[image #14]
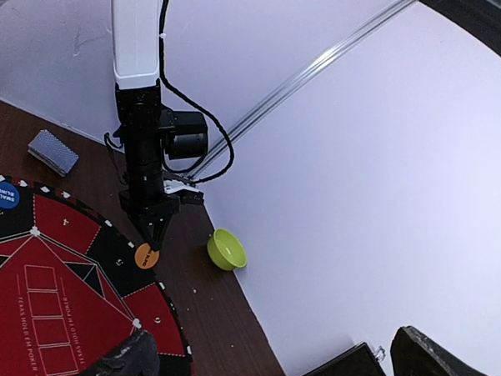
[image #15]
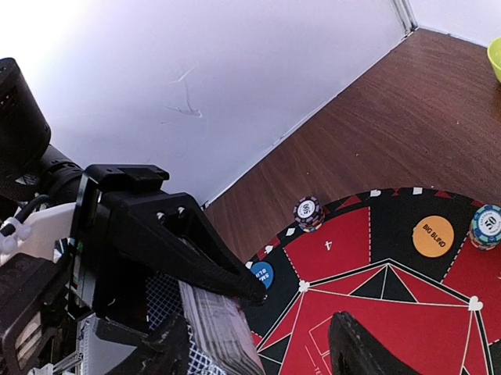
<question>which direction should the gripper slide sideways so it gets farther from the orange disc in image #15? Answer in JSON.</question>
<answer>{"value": "left"}</answer>
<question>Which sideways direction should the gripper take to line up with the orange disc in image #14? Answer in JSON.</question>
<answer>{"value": "left"}</answer>
